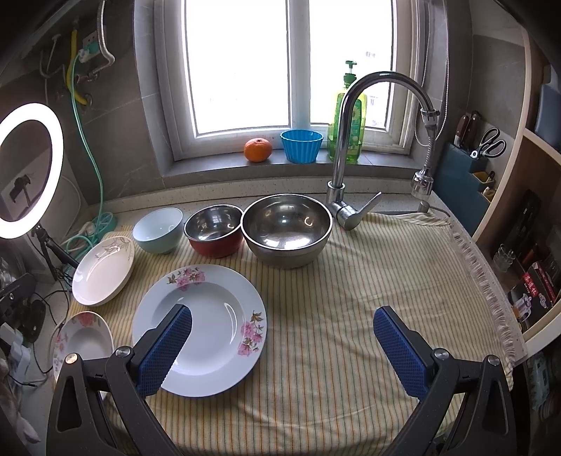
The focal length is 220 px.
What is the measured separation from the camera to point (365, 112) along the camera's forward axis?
1.483 ft

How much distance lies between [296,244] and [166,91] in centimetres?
56.4

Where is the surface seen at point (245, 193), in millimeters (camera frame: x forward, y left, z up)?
(572, 99, 135)

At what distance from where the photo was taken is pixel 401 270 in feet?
1.148

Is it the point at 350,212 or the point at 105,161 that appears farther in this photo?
the point at 105,161

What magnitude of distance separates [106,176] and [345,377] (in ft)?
2.517

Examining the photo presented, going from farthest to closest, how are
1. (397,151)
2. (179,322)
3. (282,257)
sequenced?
(397,151)
(282,257)
(179,322)

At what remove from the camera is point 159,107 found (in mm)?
450

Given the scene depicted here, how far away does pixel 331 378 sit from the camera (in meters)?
0.234

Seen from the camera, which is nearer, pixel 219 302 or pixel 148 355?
pixel 148 355

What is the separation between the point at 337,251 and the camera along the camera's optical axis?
386 millimetres

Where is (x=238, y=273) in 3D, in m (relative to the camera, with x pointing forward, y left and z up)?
(0.320, 0.065, -0.044)

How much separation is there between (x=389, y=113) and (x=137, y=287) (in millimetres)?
859

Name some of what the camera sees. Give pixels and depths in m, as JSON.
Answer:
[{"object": "striped yellow cloth", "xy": [351, 298], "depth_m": 0.315}, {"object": "blue fluted cup", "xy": [302, 146], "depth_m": 0.488}]

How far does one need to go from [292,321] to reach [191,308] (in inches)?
6.00

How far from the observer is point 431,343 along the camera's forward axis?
0.816 feet

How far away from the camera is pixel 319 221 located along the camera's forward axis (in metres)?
0.360

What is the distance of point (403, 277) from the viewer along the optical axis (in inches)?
13.38
